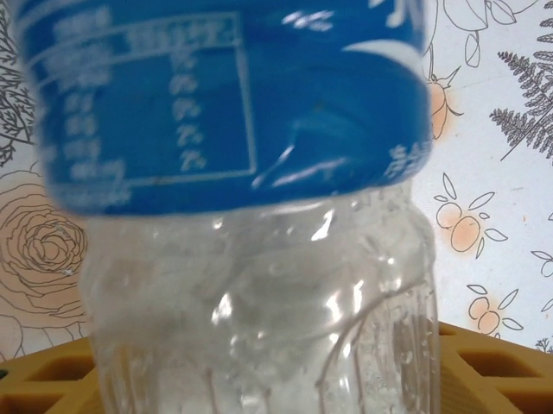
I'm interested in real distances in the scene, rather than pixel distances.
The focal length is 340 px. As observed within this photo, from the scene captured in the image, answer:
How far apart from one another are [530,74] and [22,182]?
15.9 centimetres

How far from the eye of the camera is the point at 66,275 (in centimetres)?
9.1

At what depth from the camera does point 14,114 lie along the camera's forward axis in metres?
0.08

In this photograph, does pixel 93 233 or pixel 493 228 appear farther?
pixel 493 228

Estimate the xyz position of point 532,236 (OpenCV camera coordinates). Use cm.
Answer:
(9.6, 1.1, 12.4)

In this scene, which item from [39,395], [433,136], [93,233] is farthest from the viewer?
[433,136]

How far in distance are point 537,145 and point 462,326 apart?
0.07 meters

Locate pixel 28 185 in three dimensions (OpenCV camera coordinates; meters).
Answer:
(-0.062, -0.005, 0.086)

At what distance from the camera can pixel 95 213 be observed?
0.09 metres

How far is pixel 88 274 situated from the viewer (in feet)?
0.30

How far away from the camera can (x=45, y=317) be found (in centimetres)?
9.2

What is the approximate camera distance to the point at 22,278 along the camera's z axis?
0.09 m

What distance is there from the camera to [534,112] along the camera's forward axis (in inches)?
4.59

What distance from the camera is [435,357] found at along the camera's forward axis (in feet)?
0.23

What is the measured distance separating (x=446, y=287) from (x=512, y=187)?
0.04 metres

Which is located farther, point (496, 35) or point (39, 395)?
point (496, 35)

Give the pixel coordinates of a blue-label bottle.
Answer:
[234,104]

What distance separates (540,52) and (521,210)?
54 mm
